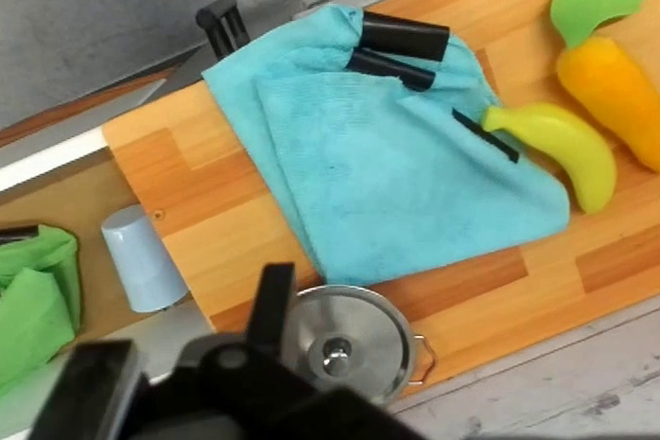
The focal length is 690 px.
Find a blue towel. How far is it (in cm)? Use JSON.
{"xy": [406, 197], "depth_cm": 39.4}
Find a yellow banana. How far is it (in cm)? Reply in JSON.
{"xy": [548, 129], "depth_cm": 37.5}
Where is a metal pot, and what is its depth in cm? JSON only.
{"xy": [352, 339], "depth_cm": 41.1}
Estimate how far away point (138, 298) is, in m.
0.483
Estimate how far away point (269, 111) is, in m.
0.370
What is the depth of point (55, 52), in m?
0.912
